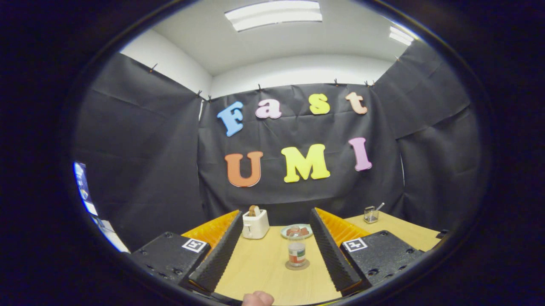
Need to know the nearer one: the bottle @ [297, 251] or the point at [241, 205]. the bottle @ [297, 251]
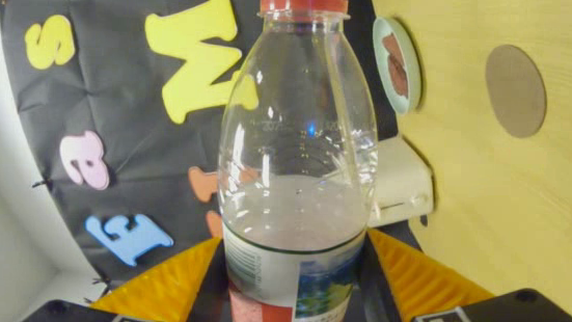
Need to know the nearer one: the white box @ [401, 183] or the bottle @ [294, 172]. the bottle
